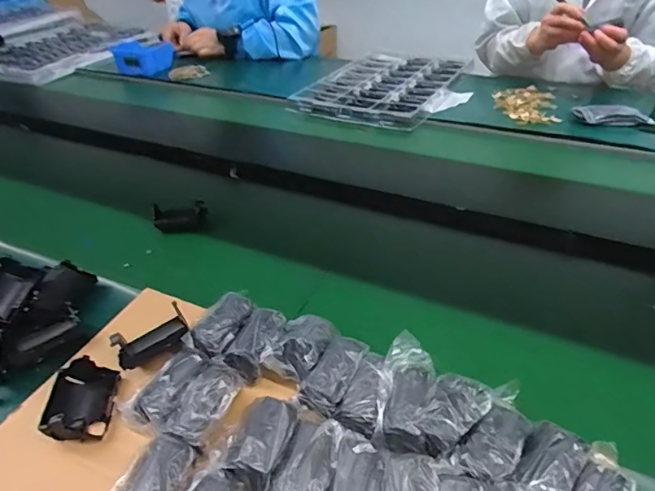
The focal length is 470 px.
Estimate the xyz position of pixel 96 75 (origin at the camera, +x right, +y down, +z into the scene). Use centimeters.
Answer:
(-64.4, -47.6, 132.3)

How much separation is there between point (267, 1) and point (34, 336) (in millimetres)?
1229

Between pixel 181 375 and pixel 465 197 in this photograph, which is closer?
pixel 181 375

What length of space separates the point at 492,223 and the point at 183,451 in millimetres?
533

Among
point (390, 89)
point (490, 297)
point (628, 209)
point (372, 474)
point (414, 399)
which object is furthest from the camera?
point (390, 89)

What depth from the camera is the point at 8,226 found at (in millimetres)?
812

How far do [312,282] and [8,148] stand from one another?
3.014 ft

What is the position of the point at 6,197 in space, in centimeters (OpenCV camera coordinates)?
(-54.4, -8.2, 80.9)

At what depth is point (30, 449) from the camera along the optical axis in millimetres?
426

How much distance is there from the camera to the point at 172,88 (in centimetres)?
122.4

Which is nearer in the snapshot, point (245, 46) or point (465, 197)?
point (465, 197)

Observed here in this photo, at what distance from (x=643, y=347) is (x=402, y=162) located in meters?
0.58

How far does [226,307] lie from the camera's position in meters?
0.49

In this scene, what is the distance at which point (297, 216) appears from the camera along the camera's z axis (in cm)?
79.1

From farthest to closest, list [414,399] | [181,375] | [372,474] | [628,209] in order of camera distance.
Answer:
1. [628,209]
2. [181,375]
3. [414,399]
4. [372,474]

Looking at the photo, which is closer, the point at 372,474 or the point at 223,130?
the point at 372,474

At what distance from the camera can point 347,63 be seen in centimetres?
130.0

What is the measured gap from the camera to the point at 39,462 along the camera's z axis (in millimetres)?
419

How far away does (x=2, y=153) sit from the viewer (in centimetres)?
112.0

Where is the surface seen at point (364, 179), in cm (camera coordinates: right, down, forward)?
(8.7, -15.2, 106.8)

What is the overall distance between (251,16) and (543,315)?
1219 millimetres

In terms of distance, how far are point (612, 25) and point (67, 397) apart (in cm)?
116.2

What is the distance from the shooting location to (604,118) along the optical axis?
3.014 feet
